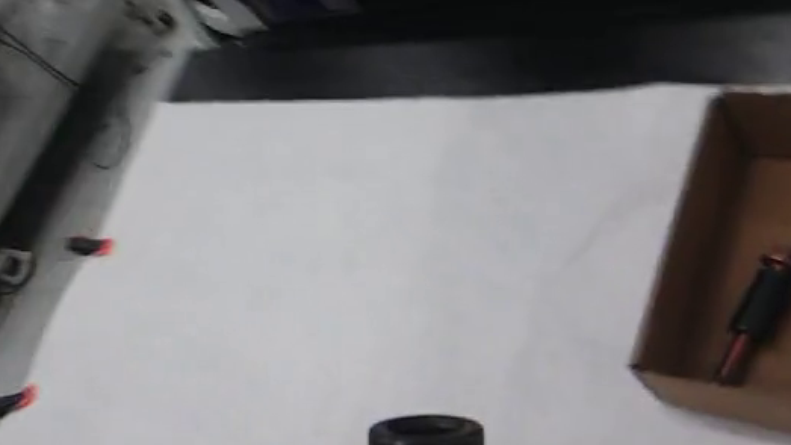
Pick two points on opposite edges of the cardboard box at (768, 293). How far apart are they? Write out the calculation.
Actual size ≈ 15.9 cm
Opposite edges: (764, 425), (776, 96)
Size in the image = √((776 - 764)² + (425 - 96)²) = 329 px
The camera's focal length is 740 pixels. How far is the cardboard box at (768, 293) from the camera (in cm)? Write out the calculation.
Distance from the camera = focal length × actual size / size in the image = 740 × 15.9 / 329 = 35.8 cm
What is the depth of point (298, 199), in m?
0.59
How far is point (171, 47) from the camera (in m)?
2.27
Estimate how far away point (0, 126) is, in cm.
219.3
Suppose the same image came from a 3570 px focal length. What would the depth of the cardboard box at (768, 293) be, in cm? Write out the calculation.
Distance from the camera = focal length × actual size / size in the image = 3570 × 15.9 / 329 = 172.5 cm
